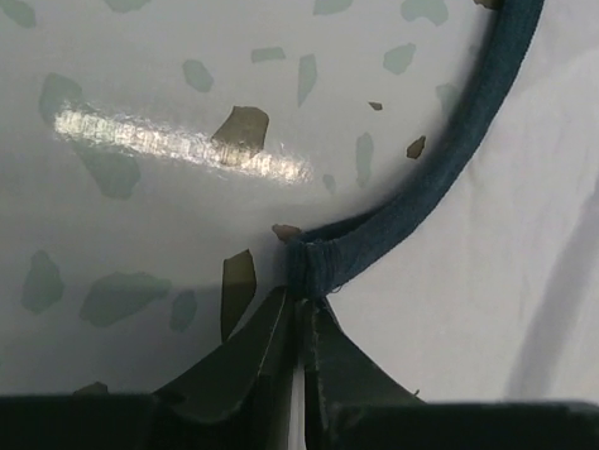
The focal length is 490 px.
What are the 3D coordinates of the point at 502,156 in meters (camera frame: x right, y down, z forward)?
(0.083, -0.028, 0.197)

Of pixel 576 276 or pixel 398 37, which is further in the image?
pixel 576 276

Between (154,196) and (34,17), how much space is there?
0.156 feet

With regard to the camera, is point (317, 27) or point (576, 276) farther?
point (576, 276)

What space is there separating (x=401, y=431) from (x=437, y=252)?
0.160m

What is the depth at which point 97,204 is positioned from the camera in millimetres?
122

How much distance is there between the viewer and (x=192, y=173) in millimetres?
133

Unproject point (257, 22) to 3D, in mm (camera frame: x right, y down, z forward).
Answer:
(-12, -56, 136)

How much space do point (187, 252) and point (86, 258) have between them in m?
0.025

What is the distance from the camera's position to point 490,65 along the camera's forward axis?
18.0 centimetres

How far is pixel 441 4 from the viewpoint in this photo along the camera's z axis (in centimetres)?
16.8

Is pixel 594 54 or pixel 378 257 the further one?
pixel 594 54

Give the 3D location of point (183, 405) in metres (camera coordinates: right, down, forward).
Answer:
(-0.016, 0.025, 0.069)

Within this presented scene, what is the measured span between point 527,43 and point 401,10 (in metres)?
0.060

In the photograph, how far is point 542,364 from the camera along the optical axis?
236 mm

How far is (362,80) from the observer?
15.6 centimetres

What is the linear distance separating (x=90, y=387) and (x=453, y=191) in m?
0.136

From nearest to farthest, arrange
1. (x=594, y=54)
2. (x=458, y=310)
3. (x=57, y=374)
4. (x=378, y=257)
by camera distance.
(x=57, y=374) < (x=378, y=257) < (x=458, y=310) < (x=594, y=54)

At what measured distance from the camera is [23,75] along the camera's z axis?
0.362 feet

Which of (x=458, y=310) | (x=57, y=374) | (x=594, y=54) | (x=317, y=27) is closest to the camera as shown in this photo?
(x=57, y=374)

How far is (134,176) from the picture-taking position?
125 mm

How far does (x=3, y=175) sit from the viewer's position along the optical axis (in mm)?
111

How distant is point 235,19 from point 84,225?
66 mm
